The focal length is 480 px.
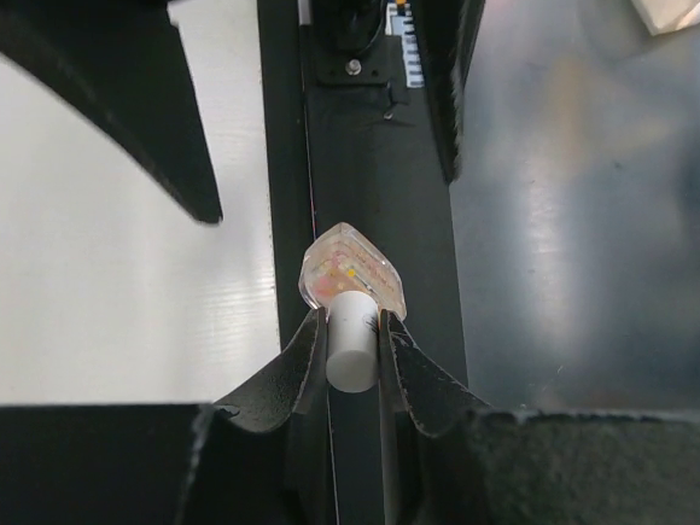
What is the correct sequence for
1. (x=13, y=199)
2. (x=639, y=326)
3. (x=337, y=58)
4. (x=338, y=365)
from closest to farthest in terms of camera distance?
(x=338, y=365), (x=13, y=199), (x=337, y=58), (x=639, y=326)

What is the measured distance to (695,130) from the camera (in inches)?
20.05

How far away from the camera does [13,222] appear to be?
386 mm

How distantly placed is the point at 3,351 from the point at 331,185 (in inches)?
11.71

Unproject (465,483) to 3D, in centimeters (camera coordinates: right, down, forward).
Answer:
(0.9, 1.8, 3.7)

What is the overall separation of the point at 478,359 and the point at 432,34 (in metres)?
0.36

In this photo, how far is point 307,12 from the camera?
1.475ft

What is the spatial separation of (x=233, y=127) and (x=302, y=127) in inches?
2.42

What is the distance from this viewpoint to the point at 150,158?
0.498ft

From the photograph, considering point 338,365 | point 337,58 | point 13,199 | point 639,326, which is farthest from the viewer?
point 639,326

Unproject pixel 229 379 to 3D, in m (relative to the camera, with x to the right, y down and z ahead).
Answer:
(-0.101, 0.099, 0.401)

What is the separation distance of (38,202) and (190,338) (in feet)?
0.55

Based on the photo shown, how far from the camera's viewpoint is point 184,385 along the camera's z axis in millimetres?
394

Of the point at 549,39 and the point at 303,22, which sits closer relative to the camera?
the point at 303,22

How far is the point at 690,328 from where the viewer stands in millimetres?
483

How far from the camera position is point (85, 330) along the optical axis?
0.39 metres

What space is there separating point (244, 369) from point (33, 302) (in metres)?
0.18

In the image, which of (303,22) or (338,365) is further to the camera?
(303,22)

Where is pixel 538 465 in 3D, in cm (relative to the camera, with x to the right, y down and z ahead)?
(1.3, 1.4, 3.2)

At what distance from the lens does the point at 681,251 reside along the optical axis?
0.49m

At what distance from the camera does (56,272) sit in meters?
0.39

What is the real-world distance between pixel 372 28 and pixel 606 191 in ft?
0.94

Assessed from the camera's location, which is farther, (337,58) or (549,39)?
(549,39)
